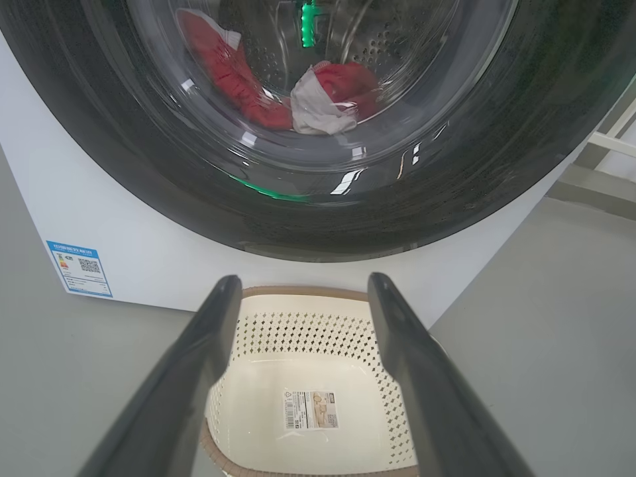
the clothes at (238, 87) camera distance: 34.4 centimetres
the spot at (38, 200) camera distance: 36.1 centimetres
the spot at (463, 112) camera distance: 28.0 centimetres
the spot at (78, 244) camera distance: 41.2 centimetres
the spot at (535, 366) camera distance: 62.0 centimetres
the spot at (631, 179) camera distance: 119.7 centimetres
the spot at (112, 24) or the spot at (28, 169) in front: the spot at (112, 24)
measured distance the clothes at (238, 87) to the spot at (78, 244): 29.9 centimetres
